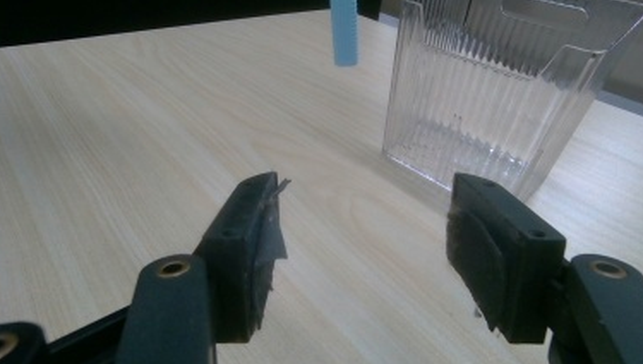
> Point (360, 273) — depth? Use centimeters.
Around 18.3 centimeters
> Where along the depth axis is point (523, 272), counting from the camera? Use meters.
Around 0.070 meters
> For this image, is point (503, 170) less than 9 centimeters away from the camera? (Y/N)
N
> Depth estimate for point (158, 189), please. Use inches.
Around 8.7 inches
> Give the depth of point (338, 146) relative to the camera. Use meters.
Around 0.272 meters
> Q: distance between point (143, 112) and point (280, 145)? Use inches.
Around 4.4 inches
